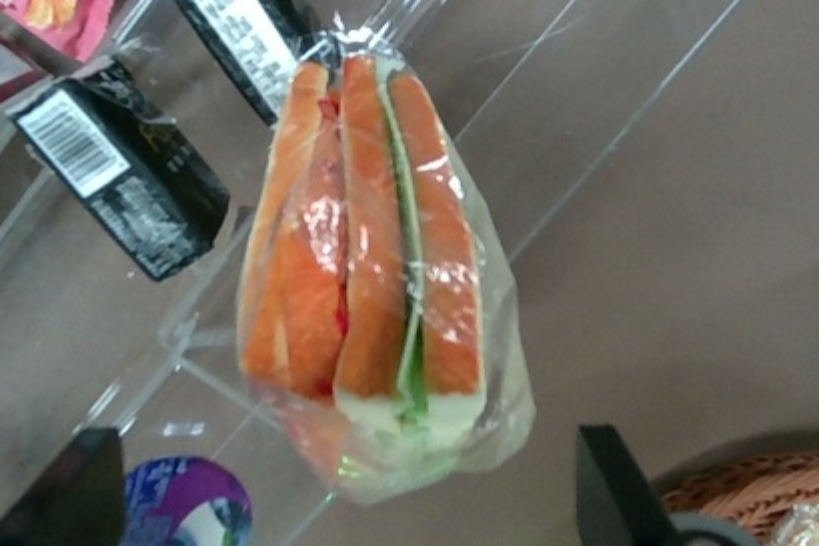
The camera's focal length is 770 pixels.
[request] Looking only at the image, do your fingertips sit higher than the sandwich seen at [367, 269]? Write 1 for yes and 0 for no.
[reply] 0
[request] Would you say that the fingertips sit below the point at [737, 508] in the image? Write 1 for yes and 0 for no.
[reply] 0
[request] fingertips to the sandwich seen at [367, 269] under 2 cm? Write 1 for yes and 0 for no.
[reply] 0
